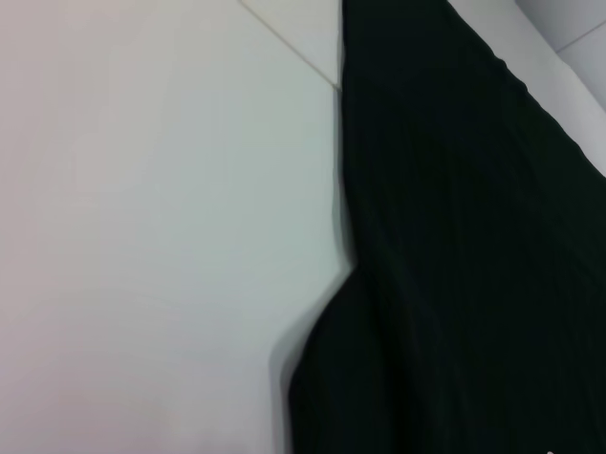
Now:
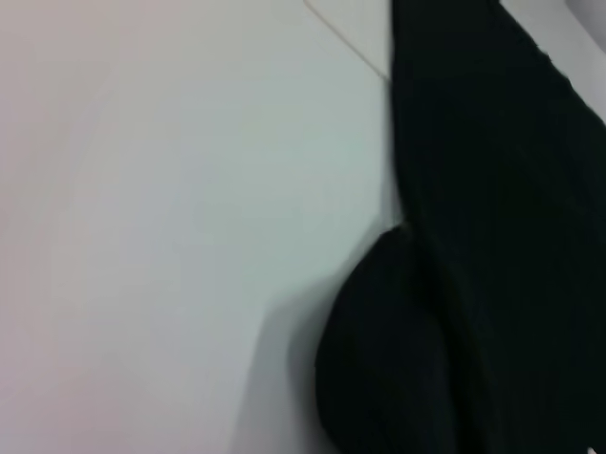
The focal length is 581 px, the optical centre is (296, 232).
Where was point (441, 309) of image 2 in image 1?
[393, 319]
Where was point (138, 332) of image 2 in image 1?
[52, 361]
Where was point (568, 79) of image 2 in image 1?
[522, 82]
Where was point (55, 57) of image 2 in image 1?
out of view
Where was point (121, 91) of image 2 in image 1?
[38, 99]
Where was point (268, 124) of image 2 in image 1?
[206, 132]
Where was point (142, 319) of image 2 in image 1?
[58, 347]
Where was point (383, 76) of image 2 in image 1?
[334, 85]
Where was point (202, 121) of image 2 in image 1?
[131, 130]
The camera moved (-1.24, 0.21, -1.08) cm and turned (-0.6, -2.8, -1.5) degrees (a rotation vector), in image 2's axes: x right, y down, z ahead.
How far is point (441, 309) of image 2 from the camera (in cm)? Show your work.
Same point in image 1: (393, 319)
Lens distortion: small
Without the rotation = (393, 319) rotated by (0.6, 2.8, 1.5) degrees = (420, 316)
Shift in x = 420 - 441 = -21 px
Pixels from centre = 420 - 296 = 124 px
Depth = (focal length * move right - pixels from centre * move ahead) / shift = (581 * (-1.24) - 124 * (-1.08)) / (-21) = (-720.44 - (-133.92)) / (-21) = -586.52 / (-21) = 27.9 cm
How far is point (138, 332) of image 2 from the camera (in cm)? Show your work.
Same point in image 1: (52, 361)
Lens distortion: small
Without the rotation = (52, 361) rotated by (0.6, 2.8, 1.5) degrees = (82, 346)
Shift in x = 82 - 138 = -56 px
Pixels from centre = 82 - 296 = -214 px
Depth = (focal length * move right - pixels from centre * move ahead) / shift = (581 * (-1.24) - (-214) * (-1.08)) / (-56) = (-720.44 - 231.12) / (-56) = -951.56 / (-56) = 17.0 cm
